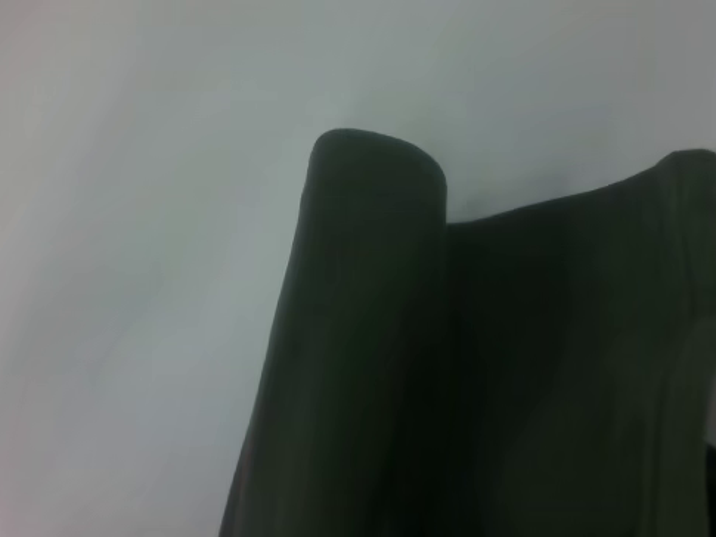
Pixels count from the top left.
measured depth of the point at <660, 263>: 25.4 centimetres.
farther of the point at <555, 492> and the point at <579, 95>: The point at <579, 95>.
3D distance between the point at <665, 146> and the shirt seen at <502, 390>: 8.7 centimetres.
